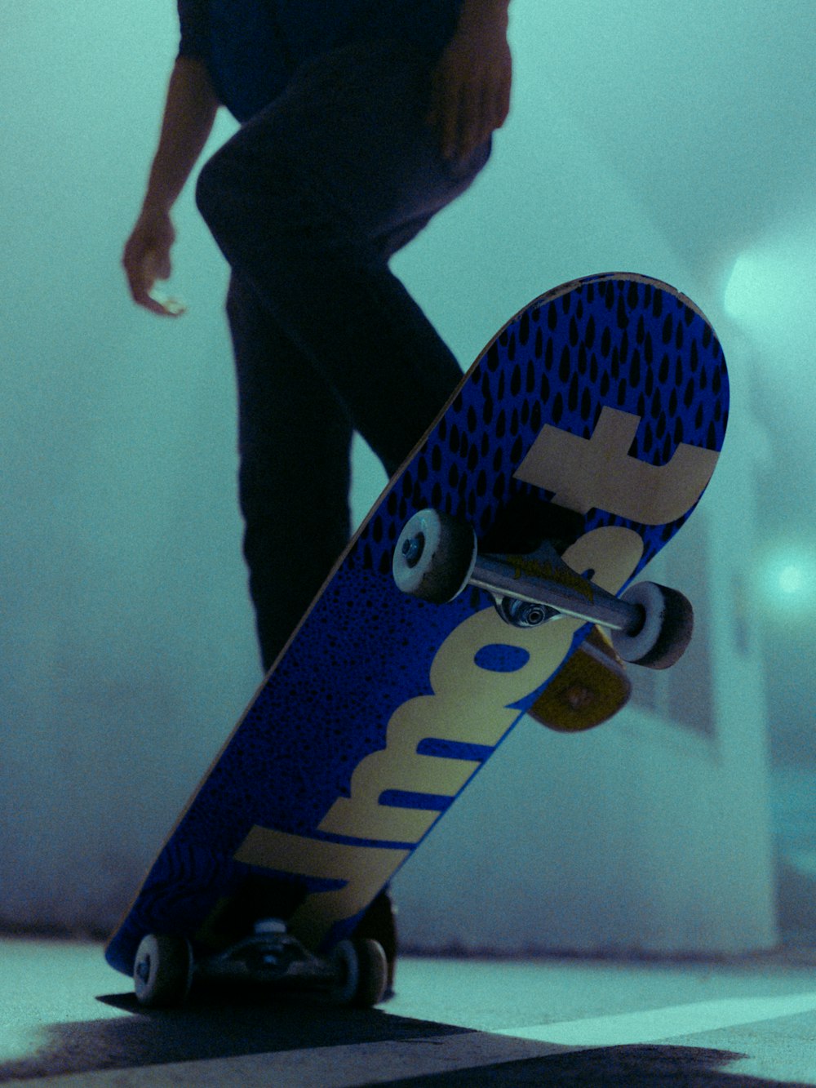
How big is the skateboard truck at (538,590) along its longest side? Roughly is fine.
21 centimetres

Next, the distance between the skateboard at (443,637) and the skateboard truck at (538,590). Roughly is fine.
17 centimetres

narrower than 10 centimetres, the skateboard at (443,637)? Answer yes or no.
no

